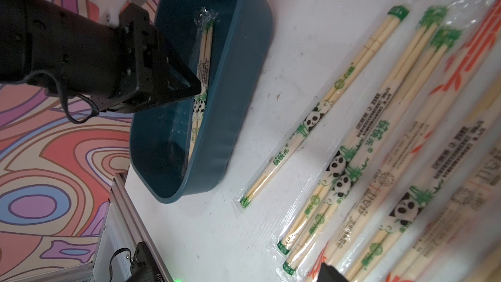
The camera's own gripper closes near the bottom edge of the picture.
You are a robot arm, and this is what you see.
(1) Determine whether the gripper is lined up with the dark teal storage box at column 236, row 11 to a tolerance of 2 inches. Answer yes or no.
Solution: No
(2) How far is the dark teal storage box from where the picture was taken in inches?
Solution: 6.9
